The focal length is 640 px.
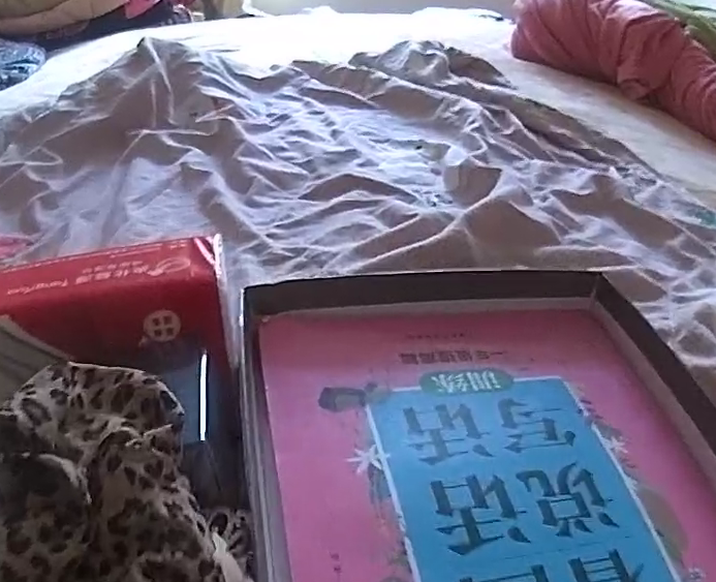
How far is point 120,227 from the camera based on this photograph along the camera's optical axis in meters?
0.482

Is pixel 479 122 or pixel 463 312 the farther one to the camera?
pixel 479 122

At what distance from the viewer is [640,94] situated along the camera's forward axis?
982mm

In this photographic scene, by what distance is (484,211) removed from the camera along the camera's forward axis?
1.521 feet

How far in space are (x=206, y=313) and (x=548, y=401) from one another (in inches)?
6.96

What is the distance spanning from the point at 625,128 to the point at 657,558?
0.731 meters

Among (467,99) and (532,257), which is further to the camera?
(467,99)

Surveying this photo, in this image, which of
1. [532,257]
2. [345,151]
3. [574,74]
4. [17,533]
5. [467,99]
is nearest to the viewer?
[17,533]

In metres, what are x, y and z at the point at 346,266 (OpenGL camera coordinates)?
(-0.007, 0.016, -0.407)

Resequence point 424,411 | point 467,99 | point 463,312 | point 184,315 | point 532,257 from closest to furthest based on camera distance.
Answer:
point 184,315 → point 424,411 → point 463,312 → point 532,257 → point 467,99

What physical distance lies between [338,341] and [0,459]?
206 mm

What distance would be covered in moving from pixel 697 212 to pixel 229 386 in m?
0.502

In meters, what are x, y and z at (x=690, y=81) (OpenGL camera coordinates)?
(0.534, 0.363, -0.886)

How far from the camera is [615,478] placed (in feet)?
0.895

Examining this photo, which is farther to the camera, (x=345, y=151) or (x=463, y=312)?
(x=345, y=151)

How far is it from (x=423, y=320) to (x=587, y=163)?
39.7 cm

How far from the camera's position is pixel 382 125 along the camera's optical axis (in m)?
0.735

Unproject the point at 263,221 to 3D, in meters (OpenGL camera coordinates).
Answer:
(-0.074, 0.057, -0.514)

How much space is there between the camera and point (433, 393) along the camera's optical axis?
31.8 centimetres

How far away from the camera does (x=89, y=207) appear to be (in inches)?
21.42

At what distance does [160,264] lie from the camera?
285mm

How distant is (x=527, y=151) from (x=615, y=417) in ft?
1.364

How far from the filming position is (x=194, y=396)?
229 millimetres
